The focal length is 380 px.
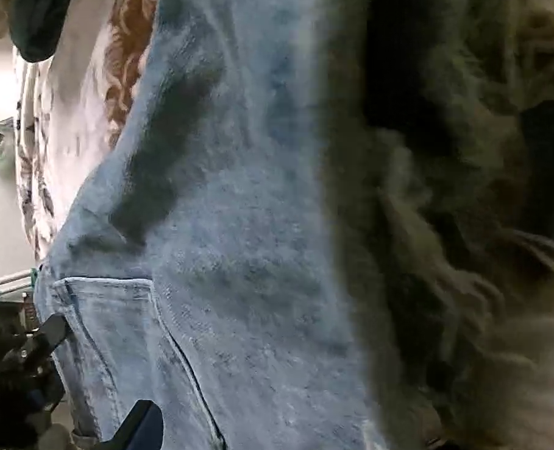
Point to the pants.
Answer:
(243, 235)

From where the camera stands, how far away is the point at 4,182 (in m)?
1.503

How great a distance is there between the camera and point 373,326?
70mm

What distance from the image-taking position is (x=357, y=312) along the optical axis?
6.9 centimetres

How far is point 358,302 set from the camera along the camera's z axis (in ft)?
0.227

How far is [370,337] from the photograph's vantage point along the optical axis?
69 mm
